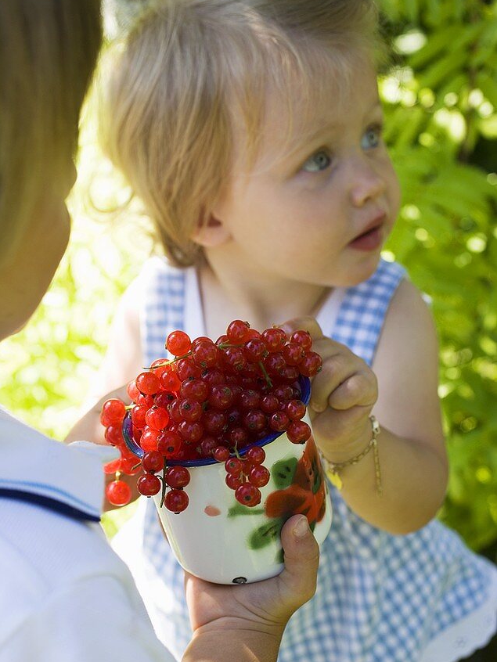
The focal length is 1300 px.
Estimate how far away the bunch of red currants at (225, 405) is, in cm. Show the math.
Edges: (100, 422), (308, 423)
Real size ≈ 8.2 cm
Apparent size = √((308 - 100)² + (423 - 422)²) = 208 px
Distance = focal length × real size / apparent size = 1300 × 8.2 / 208 = 51.2 cm
